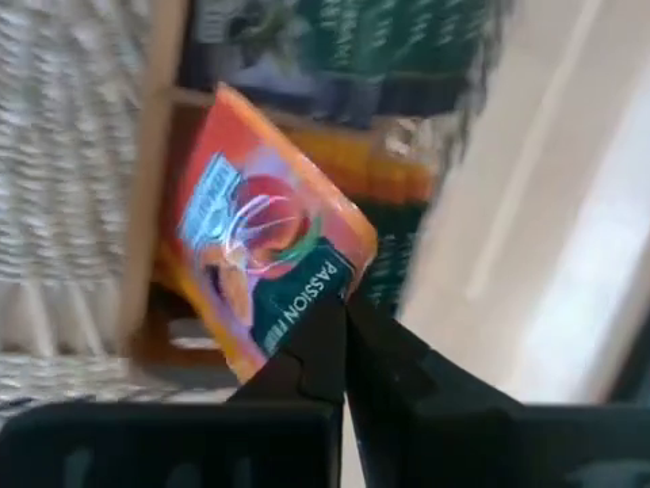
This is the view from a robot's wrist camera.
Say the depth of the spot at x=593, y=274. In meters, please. 0.283 m
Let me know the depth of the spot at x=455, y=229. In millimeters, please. 235 mm
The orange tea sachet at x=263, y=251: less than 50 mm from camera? no
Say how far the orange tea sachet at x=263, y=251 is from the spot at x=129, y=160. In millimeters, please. 85 mm
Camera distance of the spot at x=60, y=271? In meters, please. 0.164 m
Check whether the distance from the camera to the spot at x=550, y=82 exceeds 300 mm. no
